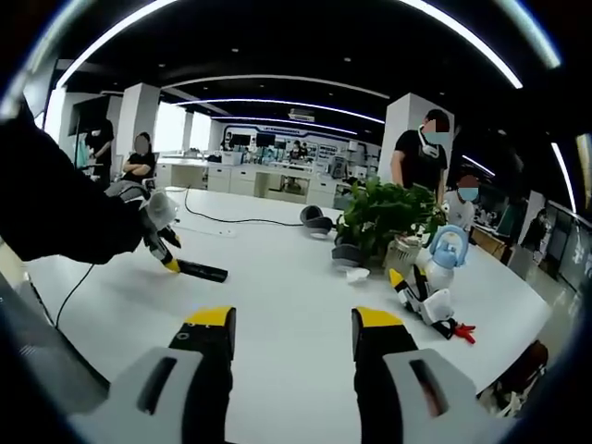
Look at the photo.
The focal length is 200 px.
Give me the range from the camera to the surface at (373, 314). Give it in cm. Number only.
9.9
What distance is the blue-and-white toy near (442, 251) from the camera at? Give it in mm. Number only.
433
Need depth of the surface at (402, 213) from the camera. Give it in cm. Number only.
53.0
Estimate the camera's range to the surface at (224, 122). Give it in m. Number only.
4.419
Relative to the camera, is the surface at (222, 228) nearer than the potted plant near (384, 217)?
No.
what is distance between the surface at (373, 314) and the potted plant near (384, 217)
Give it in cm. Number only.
49.4
